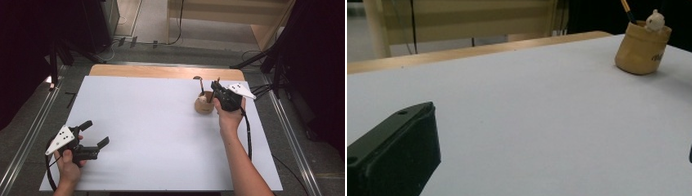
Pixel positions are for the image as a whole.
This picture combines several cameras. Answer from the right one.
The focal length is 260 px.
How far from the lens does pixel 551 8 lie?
198.7cm

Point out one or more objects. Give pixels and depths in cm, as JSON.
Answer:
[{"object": "slanted pen", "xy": [625, 5], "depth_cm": 42.9}, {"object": "round wooden holder", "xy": [641, 52], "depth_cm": 41.6}, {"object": "wooden desk", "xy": [465, 3], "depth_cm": 162.7}]

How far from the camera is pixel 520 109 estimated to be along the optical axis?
1.015 ft

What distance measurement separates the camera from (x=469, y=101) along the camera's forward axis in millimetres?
318

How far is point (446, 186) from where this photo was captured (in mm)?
201

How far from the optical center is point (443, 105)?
0.305 m

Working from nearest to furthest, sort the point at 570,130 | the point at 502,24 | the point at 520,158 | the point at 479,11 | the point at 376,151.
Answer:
1. the point at 376,151
2. the point at 520,158
3. the point at 570,130
4. the point at 479,11
5. the point at 502,24

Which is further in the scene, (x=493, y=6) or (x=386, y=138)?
(x=493, y=6)

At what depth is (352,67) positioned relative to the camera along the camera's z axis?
41.7cm

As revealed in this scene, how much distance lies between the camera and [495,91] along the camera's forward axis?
346 mm

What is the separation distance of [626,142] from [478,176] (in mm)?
159

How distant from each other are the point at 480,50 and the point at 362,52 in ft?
7.064

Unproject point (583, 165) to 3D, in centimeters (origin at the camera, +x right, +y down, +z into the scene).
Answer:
(5.9, 6.2, 22.9)

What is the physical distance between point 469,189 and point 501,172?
30 millimetres

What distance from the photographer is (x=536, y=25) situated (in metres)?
2.016

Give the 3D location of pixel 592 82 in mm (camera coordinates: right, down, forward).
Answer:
(115, -25, 395)

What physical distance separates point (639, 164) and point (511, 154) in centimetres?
12.3

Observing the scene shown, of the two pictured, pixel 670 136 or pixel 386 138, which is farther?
pixel 670 136
